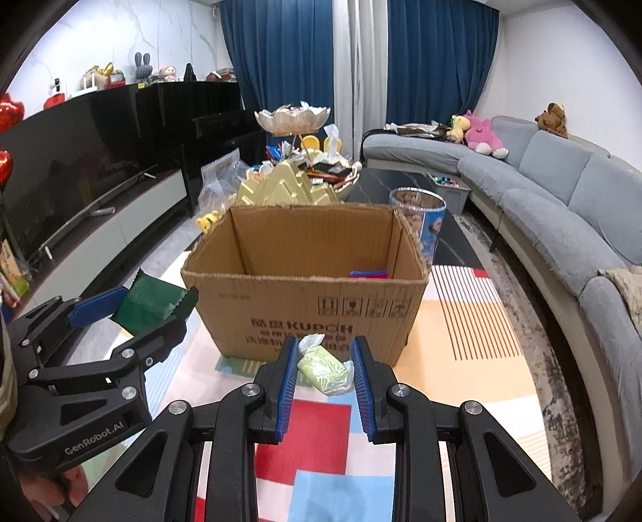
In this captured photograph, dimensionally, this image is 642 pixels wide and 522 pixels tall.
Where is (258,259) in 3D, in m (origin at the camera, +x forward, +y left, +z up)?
(0.374, 0.103, 0.026)

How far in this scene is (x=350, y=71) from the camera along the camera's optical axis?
6.035 ft

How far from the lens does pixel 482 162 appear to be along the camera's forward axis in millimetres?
1348

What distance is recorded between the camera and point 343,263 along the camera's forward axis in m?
0.37

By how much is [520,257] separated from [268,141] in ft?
8.27

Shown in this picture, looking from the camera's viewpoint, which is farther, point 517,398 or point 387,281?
point 517,398

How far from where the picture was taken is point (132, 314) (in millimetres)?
139

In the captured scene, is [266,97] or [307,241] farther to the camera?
[266,97]

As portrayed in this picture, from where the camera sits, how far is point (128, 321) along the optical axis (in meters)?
0.14

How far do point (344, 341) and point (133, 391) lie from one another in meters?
0.21

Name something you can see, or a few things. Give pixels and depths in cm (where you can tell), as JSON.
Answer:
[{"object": "grey sofa", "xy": [562, 201]}, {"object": "clear jar", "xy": [419, 225]}, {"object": "two-tier snack dish", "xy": [293, 119], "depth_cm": 49.2}, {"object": "TV stand", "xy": [120, 217], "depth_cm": 97.0}, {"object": "box", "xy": [313, 305], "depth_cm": 22.0}]

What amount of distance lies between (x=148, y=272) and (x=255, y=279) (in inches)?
52.82

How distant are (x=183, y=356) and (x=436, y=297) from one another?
0.42 metres

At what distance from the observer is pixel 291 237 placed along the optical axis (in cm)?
34.4

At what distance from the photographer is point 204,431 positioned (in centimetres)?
5.9

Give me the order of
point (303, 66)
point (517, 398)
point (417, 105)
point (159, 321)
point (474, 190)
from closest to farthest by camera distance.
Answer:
point (159, 321)
point (517, 398)
point (474, 190)
point (303, 66)
point (417, 105)

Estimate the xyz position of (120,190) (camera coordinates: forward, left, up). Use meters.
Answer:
(1.178, 1.388, 0.584)

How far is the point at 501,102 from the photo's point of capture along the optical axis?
169.8 centimetres
